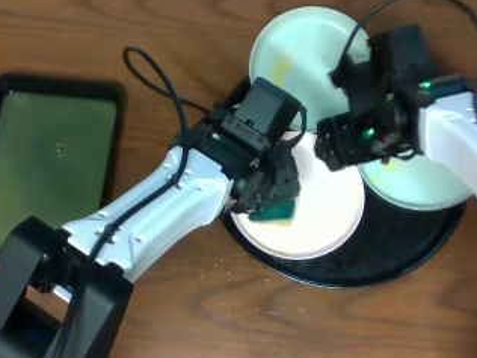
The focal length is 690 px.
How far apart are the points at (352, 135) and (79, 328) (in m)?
0.49
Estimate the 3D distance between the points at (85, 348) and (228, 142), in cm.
25.8
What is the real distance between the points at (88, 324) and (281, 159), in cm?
39.7
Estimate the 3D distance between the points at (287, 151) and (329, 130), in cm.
8.9
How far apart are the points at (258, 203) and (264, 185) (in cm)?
4.7
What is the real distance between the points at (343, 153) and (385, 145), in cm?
5.5
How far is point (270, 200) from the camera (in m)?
0.80
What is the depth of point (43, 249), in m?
0.46
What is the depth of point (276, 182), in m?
0.80
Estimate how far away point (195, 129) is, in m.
0.64
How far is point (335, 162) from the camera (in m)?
0.86
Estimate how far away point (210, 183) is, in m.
0.59
